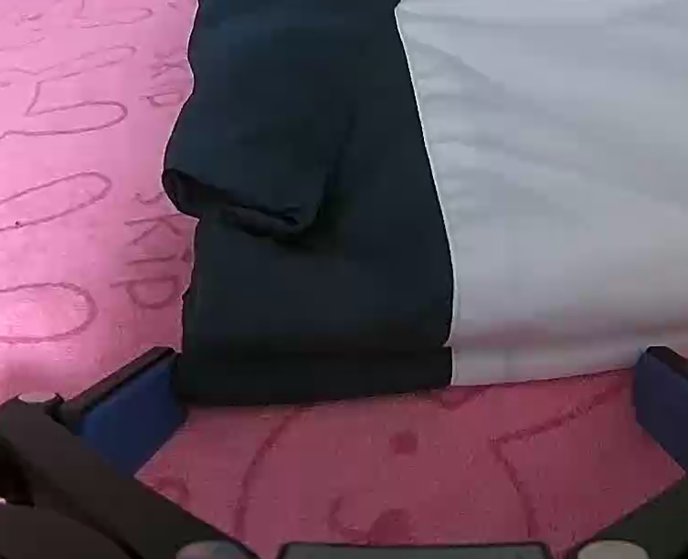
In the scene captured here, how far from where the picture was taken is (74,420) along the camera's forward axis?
3.99 inches

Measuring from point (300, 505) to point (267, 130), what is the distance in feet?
0.270

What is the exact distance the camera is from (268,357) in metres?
0.138

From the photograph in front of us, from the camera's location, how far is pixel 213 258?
0.139 metres

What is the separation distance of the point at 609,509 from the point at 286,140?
10.7 cm

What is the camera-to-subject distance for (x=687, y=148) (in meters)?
0.154

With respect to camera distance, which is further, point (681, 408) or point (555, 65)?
point (555, 65)

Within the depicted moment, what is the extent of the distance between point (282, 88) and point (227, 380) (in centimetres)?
7.1

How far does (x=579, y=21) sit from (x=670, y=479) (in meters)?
0.136

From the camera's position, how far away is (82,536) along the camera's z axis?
6.4 centimetres

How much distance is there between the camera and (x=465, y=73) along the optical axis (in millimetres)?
173

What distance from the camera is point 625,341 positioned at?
0.142 meters

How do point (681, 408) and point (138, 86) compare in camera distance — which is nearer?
point (681, 408)

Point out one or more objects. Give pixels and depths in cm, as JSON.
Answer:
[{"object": "navy-and-white garment", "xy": [509, 116], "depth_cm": 16.2}]

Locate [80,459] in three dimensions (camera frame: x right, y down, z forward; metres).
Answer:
(-0.034, 0.024, 0.082)

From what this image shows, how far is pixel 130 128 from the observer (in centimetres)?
23.8

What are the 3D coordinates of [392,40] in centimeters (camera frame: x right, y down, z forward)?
(1.3, -6.6, 18.2)

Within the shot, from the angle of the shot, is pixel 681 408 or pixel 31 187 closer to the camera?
pixel 681 408
